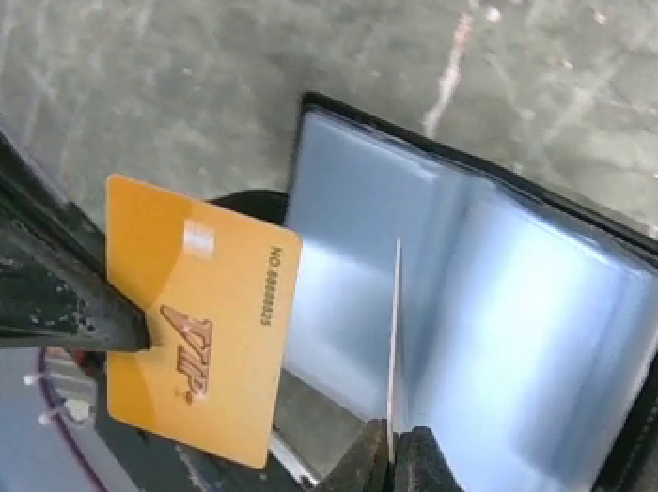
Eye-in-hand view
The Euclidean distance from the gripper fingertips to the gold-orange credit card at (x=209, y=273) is 0.083 m.
